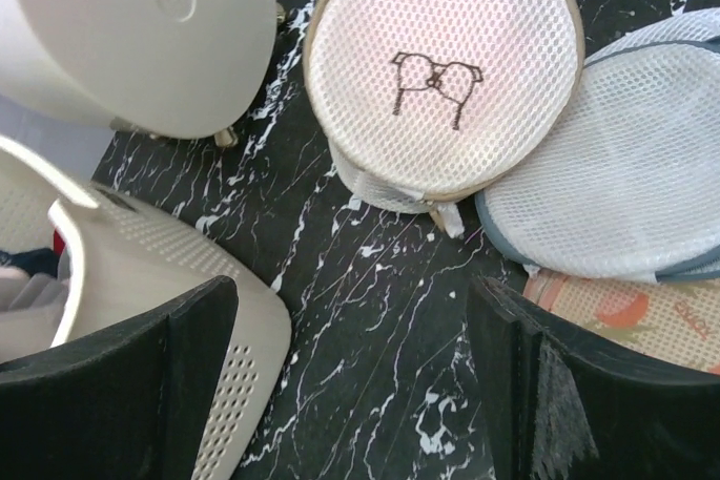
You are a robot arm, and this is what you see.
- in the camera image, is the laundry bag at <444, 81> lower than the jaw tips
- No.
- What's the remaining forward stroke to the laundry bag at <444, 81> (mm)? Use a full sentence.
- The forward distance from the fingertips along the approach axis to the laundry bag at <444, 81> is 159 millimetres.
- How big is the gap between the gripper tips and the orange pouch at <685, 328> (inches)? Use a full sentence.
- The distance separating the orange pouch at <685, 328> from the fingertips is 8.0 inches.
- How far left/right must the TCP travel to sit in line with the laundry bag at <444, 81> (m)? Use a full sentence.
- With respect to the gripper tips, the lateral displacement of the laundry bag at <444, 81> is 0.052 metres to the right.
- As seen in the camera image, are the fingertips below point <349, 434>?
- No.
